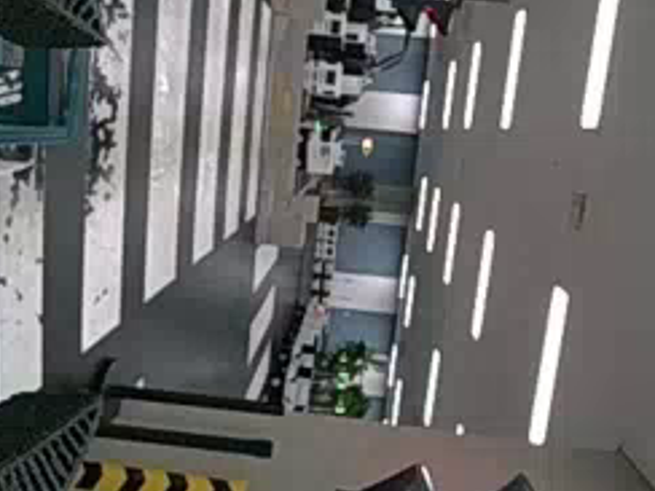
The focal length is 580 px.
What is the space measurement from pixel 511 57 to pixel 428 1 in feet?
3.584

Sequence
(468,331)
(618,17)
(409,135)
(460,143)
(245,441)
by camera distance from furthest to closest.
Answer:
(409,135), (460,143), (468,331), (618,17), (245,441)

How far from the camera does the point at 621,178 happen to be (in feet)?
11.325

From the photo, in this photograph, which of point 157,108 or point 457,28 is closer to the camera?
point 157,108

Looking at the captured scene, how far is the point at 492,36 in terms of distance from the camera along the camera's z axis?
7.277 meters

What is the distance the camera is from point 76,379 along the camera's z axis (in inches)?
100.25

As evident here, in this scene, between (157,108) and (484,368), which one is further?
(484,368)

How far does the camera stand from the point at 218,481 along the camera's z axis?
251.2cm

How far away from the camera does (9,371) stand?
6.640 feet

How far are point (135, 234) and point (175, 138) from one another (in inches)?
28.62

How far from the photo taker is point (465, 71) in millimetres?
8892

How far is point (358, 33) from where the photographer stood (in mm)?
9409

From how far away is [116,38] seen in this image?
2.509 m

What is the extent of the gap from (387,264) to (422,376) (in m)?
4.092

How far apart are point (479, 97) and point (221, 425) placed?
19.982 feet

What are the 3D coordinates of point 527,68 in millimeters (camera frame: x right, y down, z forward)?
(1970, -1751, 5657)

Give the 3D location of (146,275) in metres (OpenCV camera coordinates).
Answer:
(-1.009, 0.162, 3.248)

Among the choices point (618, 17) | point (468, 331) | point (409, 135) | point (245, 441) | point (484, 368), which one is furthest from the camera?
point (409, 135)

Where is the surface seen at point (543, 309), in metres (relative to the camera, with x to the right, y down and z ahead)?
(1.674, 0.497, 4.535)

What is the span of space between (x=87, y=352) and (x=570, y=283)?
123.31 inches

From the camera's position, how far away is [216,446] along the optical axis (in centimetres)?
244.2

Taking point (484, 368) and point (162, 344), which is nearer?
point (162, 344)

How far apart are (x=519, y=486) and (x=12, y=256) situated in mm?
1858
